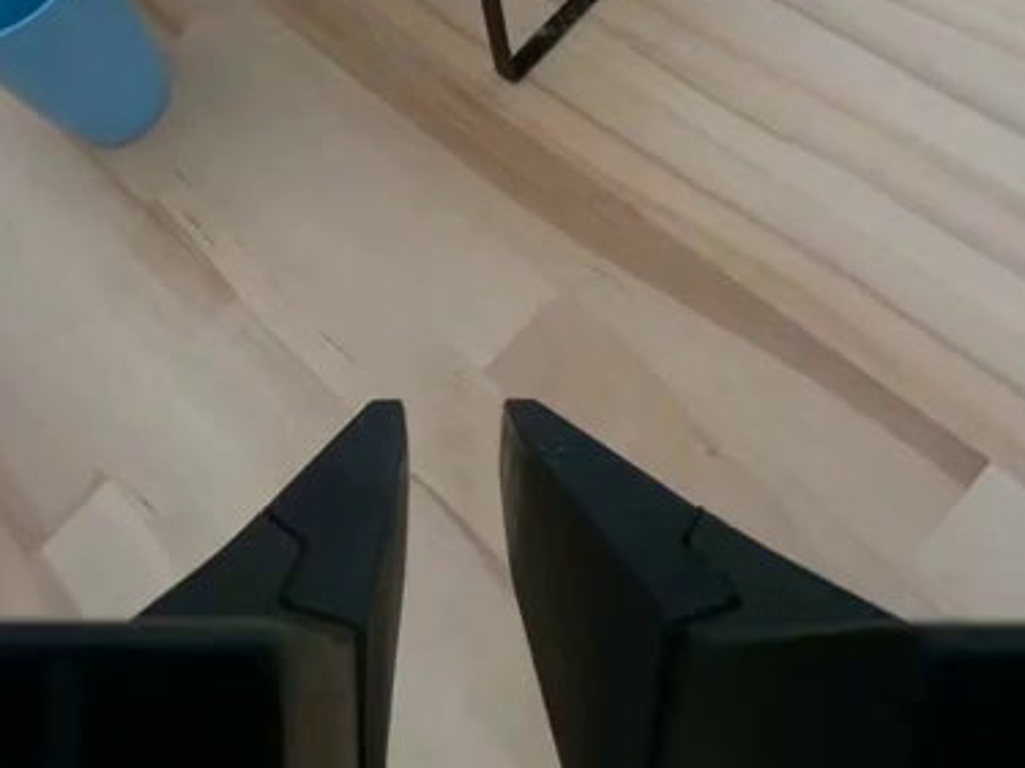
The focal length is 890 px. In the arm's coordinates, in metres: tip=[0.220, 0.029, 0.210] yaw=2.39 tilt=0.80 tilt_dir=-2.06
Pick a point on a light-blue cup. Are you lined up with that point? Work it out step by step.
Light-blue cup: pixel (99, 80)
Where the gripper would land if lowered vertically: (579, 586)
Error right in the picture ≈ -0.192 m
Error up in the picture ≈ 0.215 m
Picture right, in the arm's axes = (cos(yaw), sin(yaw)) = (cos(2.39), sin(2.39)) = (-0.731, 0.683)
Picture up, in the arm's axes = (-sin(yaw), cos(yaw)) = (-0.683, -0.731)
Move = error right × picture right + error up × picture up = -0.192 × (-0.731, 0.683) + 0.215 × (-0.683, -0.731) = (-0.006, -0.288) m
New position = tip + move = (0.220, 0.029) + (-0.006, -0.288) = (0.214, -0.259) m
Distance to move = √((-0.006)² + (-0.288)²) = 0.288 m
Lined up (within 0.02 m)? 0.288 ≥ 0.02, so no
